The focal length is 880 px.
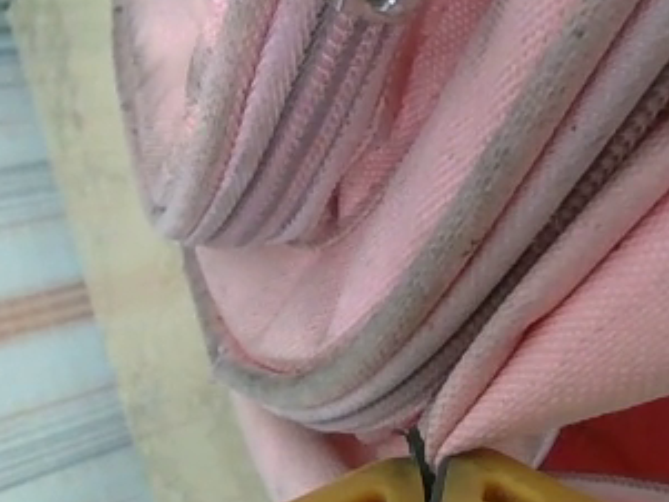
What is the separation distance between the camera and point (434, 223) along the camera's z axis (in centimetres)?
8.5

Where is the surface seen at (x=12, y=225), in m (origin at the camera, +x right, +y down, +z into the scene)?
(-0.248, -0.021, 0.709)

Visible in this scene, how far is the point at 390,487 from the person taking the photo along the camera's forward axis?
0.084 metres

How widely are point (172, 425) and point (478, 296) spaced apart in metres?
0.518

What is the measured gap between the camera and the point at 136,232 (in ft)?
1.834

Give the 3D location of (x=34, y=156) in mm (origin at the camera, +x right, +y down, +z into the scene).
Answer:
(-239, -77, 729)

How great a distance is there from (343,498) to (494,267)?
0.026 meters

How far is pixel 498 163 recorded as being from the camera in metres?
0.080

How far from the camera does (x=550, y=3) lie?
73 millimetres

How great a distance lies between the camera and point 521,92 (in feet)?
0.252

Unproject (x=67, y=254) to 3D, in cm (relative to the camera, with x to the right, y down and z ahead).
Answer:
(-20.9, 0.1, 72.2)

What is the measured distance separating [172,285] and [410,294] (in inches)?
17.81

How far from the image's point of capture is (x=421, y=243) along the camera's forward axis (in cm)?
8.7

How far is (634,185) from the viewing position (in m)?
0.080

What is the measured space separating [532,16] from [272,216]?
0.144 feet

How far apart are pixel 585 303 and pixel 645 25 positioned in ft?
0.091

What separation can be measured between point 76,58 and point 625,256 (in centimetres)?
55.8

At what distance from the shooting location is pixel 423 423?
0.095 meters
